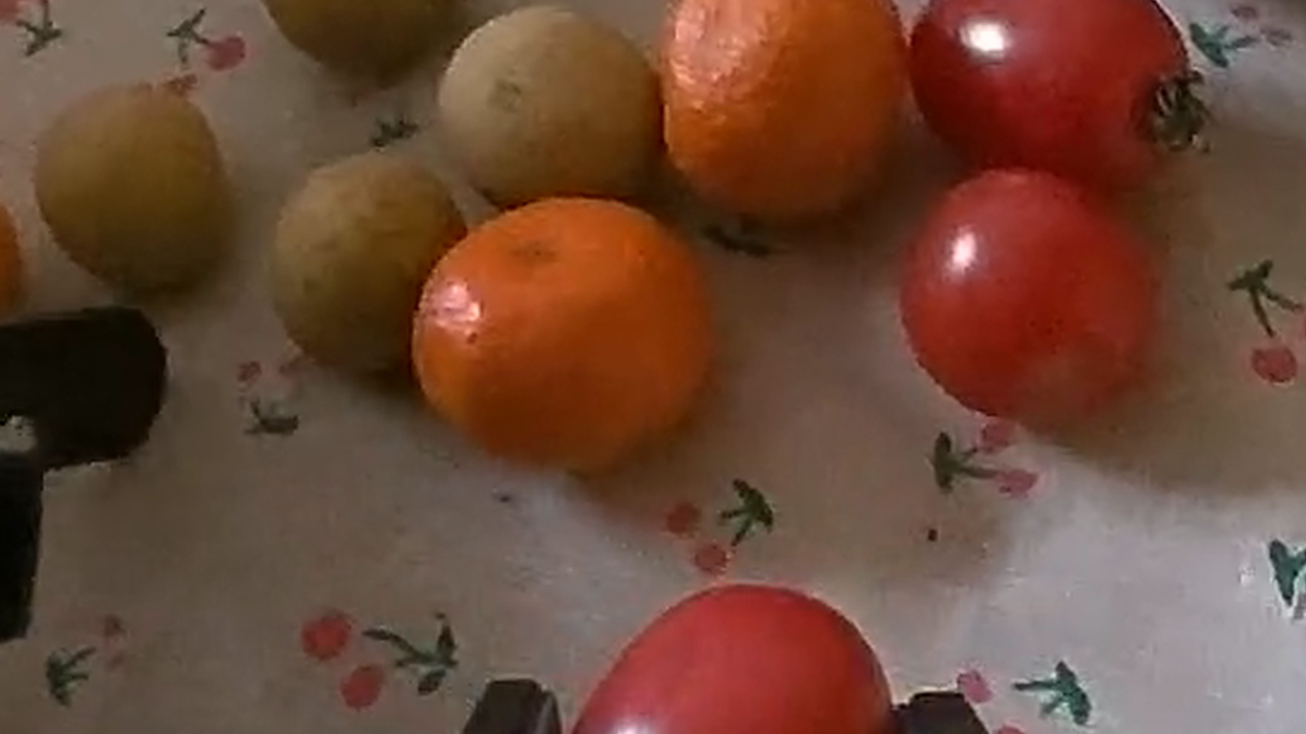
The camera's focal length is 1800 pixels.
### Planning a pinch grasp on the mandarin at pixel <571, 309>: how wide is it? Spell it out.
Three centimetres.

